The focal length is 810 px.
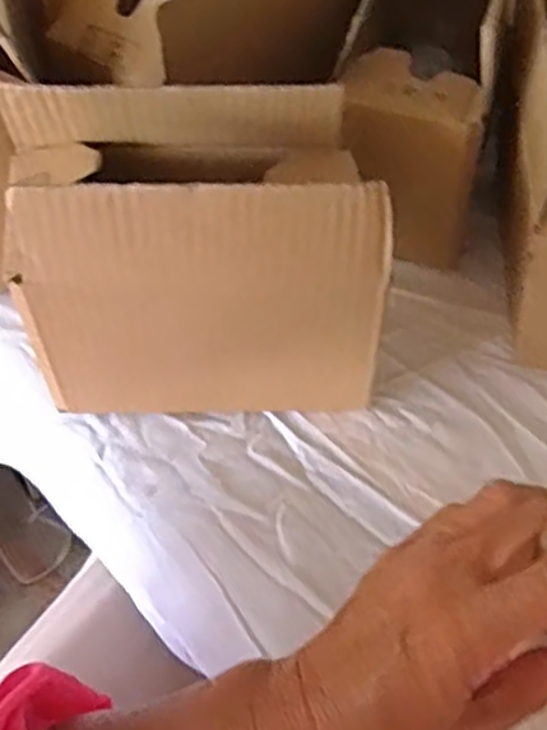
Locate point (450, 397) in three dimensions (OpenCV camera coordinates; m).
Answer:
(0.104, 0.019, 0.475)

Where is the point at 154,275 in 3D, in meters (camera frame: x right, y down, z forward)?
(-0.054, -0.041, 0.372)

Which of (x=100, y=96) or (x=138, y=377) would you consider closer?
(x=100, y=96)

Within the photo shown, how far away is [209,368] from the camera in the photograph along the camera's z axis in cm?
43.4

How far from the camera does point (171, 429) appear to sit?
18.28 inches

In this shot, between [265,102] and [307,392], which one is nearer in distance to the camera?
[265,102]

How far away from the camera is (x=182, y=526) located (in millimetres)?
434

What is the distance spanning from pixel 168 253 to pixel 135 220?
2.1cm

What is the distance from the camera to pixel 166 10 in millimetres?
422

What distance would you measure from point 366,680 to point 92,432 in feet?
0.834

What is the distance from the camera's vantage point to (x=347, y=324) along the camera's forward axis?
0.399 meters

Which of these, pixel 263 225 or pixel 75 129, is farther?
pixel 75 129

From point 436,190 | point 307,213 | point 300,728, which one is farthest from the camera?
point 436,190

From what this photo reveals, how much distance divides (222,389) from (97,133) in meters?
0.150

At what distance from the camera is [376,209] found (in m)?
0.349

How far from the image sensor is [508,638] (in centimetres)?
24.5

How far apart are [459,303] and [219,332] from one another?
7.45 inches

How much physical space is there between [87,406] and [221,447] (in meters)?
0.079

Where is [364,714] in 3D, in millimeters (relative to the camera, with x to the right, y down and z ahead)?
(29, 111, 259)

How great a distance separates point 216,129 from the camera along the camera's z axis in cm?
41.2

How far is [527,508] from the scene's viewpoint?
275 millimetres

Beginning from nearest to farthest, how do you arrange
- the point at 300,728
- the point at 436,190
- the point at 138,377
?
the point at 300,728 < the point at 138,377 < the point at 436,190

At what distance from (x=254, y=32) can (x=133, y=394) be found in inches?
9.13
